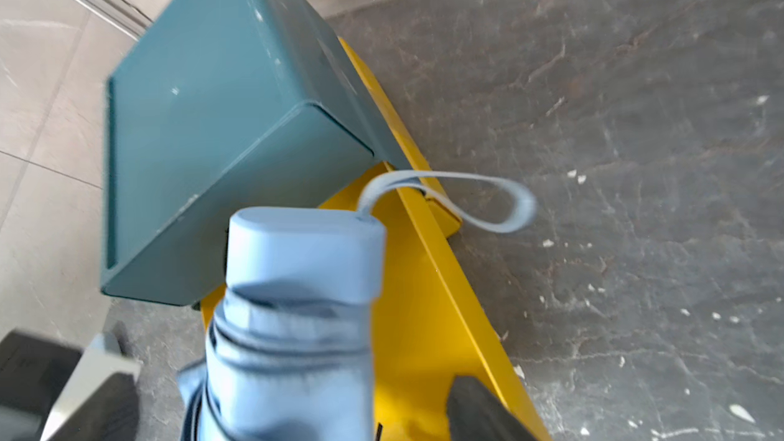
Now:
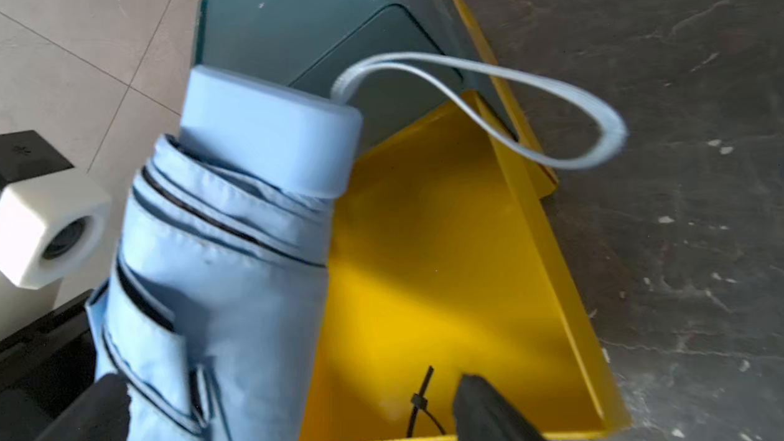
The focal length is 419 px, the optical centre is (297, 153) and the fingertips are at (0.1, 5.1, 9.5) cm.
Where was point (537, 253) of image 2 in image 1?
[450, 293]
